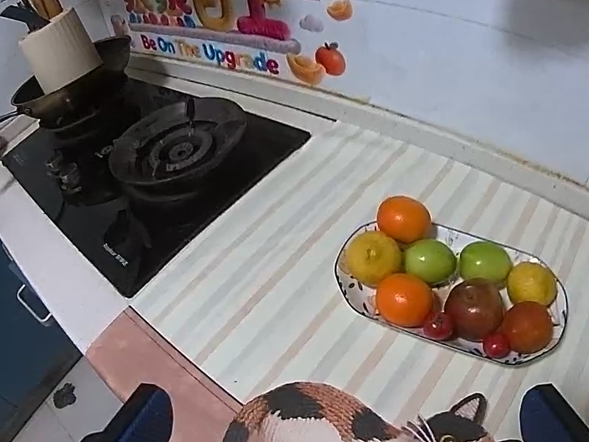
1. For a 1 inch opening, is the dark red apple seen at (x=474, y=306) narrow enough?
No
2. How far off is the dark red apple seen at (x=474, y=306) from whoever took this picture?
Approximately 16.4 inches
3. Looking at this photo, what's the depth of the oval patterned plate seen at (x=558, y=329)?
Approximately 16.9 inches
